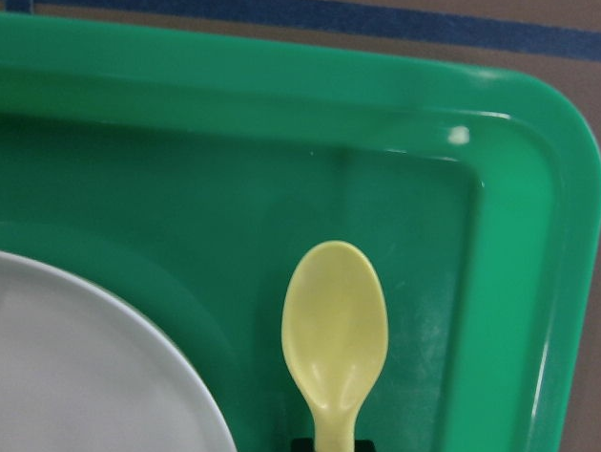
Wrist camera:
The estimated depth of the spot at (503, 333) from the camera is 0.16m.
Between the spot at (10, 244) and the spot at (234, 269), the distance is 0.08m.
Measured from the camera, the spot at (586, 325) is 0.18m away.
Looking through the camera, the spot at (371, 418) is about 0.17m away.
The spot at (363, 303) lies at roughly 0.15m from the camera.
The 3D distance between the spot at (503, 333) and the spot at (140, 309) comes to 0.13m.
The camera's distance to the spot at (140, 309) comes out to 0.16m.
